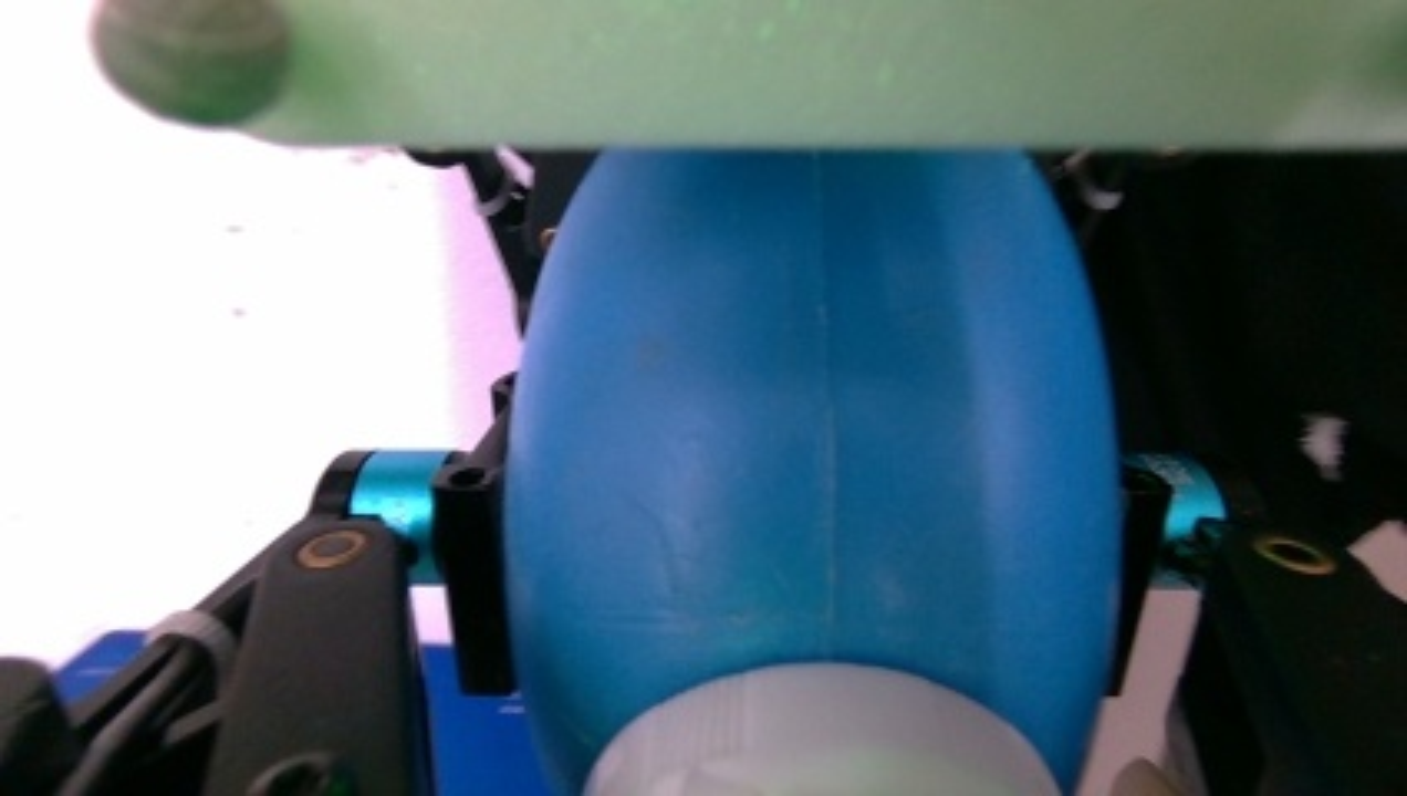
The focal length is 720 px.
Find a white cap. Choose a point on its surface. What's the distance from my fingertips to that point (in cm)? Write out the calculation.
Where the fingertips would meet: at (765, 446), depth ≈ 11.4 cm
White cap: at (821, 747), depth ≈ 5.2 cm
Forward = object depth - fingertip depth = 5.2 - 11.4 = -6.2 cm
Right of the fingertips ≈ -0.1 cm
Down from the fingertips ≈ 1.8 cm
Straight-line distance = √(forward² + right² + down²) = √((-6.2)² + (-0.1)² + 1.8²) = 6.5 cm
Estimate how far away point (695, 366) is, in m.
0.065
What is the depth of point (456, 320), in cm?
27.3
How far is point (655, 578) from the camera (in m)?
0.063
